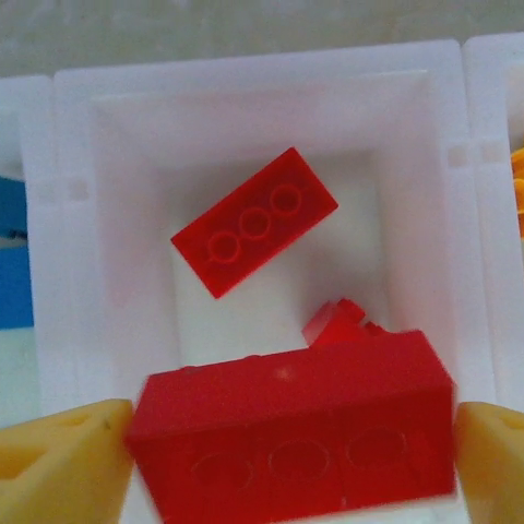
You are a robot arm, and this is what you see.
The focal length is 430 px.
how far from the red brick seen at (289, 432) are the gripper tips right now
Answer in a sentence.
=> From the fingertips, the distance to the red brick seen at (289, 432) comes to 1.7 cm.
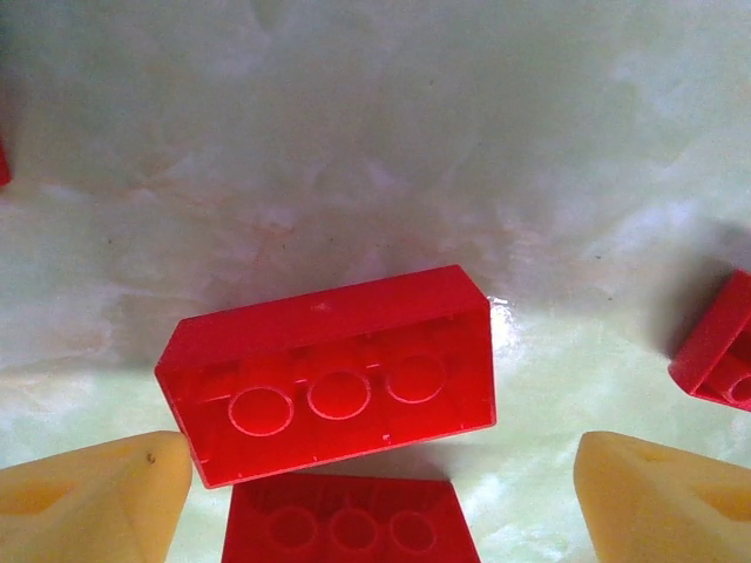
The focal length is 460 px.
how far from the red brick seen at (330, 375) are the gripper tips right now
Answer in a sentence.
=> From the fingertips, the distance to the red brick seen at (330, 375) comes to 1.5 cm.
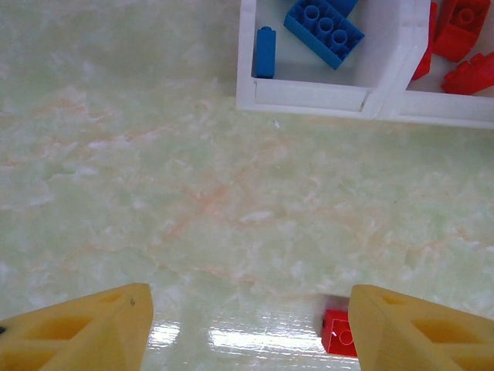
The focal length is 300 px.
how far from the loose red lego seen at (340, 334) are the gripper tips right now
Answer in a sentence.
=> From the fingertips, the distance to the loose red lego seen at (340, 334) comes to 21.2 cm.
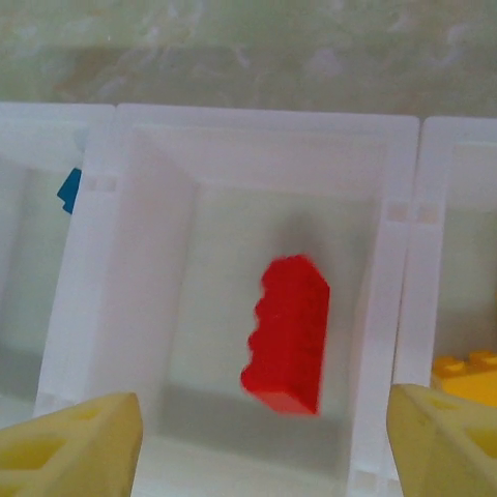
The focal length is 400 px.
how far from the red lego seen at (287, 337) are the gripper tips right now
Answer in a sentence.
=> From the fingertips, the distance to the red lego seen at (287, 337) comes to 7.1 cm.
